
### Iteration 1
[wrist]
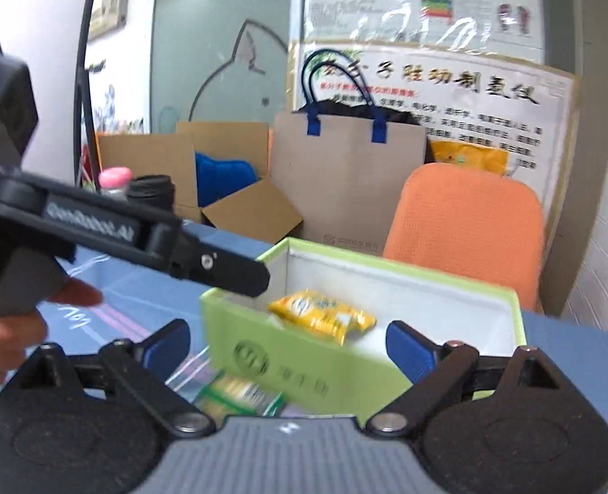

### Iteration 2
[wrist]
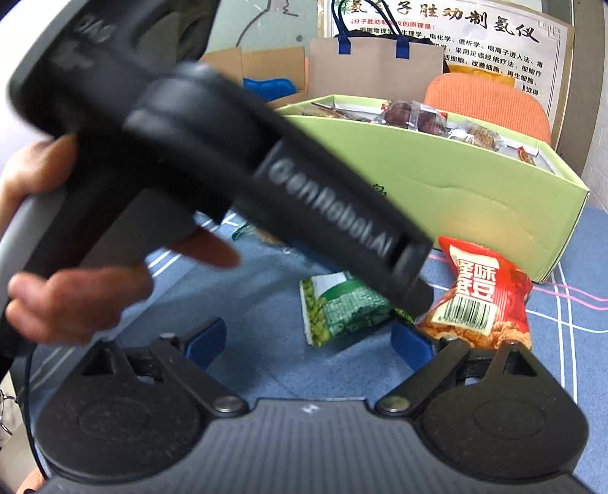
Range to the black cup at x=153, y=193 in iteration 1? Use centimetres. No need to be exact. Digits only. 49
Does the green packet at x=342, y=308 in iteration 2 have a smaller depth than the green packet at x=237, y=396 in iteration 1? Yes.
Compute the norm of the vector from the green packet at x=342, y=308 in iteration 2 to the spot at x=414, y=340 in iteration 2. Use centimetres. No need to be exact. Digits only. 4
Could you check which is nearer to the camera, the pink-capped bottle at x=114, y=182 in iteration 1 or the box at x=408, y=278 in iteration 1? box
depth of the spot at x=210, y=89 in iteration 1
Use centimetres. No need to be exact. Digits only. 131
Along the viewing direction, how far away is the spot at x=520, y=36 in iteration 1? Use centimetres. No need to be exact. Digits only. 69
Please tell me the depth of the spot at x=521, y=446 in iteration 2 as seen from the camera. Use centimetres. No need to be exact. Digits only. 3
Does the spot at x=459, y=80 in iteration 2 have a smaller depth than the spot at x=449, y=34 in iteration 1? Yes.
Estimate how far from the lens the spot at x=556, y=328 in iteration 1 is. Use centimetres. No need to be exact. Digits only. 38
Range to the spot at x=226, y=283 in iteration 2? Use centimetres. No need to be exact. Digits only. 19
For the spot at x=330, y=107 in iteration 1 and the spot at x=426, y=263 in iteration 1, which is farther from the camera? spot at x=330, y=107 in iteration 1
